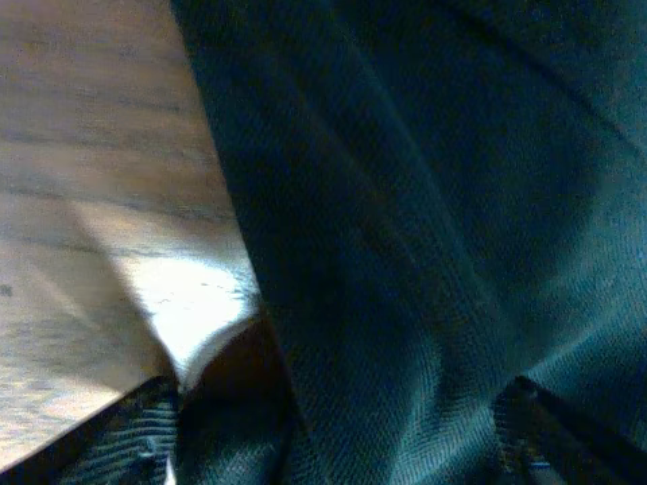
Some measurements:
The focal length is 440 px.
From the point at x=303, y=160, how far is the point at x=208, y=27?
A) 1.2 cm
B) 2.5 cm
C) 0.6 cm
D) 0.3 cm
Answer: B
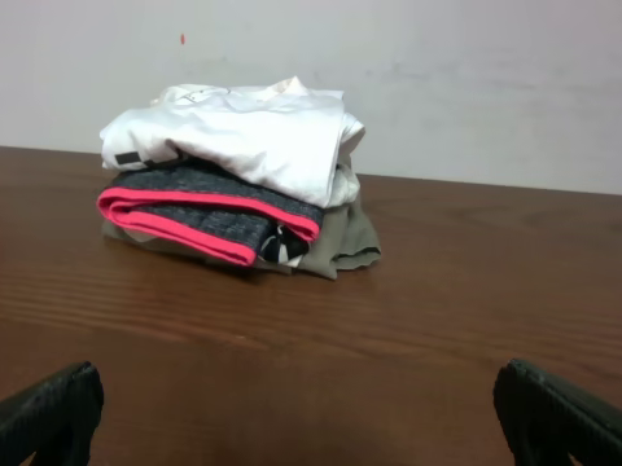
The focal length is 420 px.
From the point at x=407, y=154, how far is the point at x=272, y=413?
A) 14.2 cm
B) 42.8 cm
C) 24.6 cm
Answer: B
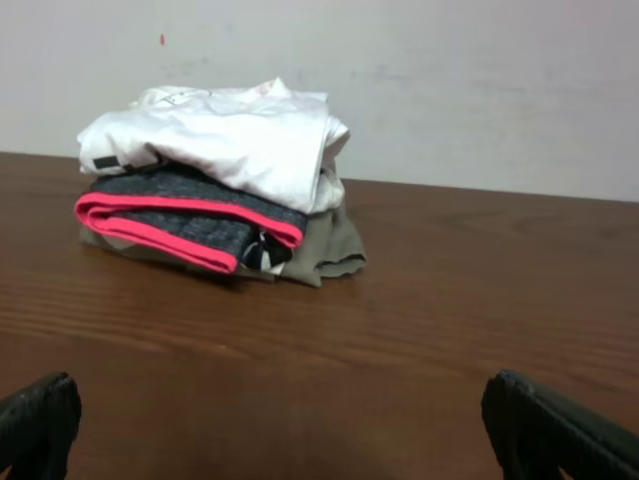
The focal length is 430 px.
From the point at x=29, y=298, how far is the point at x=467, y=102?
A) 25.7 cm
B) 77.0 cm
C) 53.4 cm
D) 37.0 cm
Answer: C
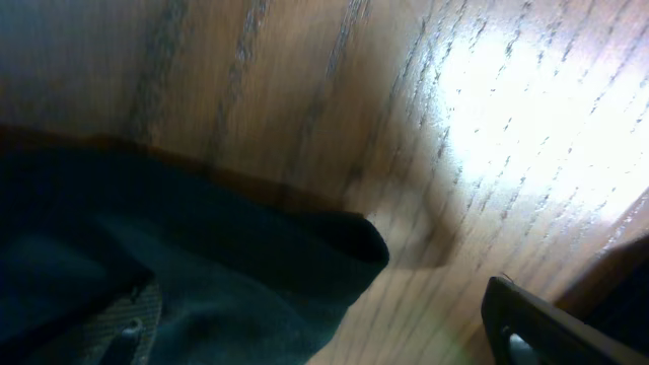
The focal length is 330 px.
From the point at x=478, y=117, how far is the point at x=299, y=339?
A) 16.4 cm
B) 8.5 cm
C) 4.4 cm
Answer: B
